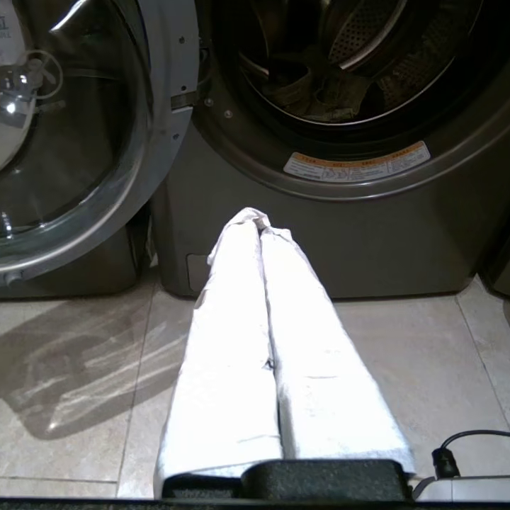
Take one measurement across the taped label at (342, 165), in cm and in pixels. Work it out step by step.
True size: about 24.6 cm
Endpoints: (284, 171), (430, 158)
Apparent size = sqrt((430 - 284)^2 + (171 - 158)^2) = 147 px
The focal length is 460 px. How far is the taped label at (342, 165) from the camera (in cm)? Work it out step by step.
Distance from the camera = focal length * true size / apparent size = 460 * 24.6 / 147 = 77.0 cm
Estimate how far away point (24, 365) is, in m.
0.912
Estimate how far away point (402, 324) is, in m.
0.964
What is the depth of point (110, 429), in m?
0.820
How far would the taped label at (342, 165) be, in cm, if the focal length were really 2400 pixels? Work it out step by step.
Distance from the camera = focal length * true size / apparent size = 2400 * 24.6 / 147 = 401.6 cm
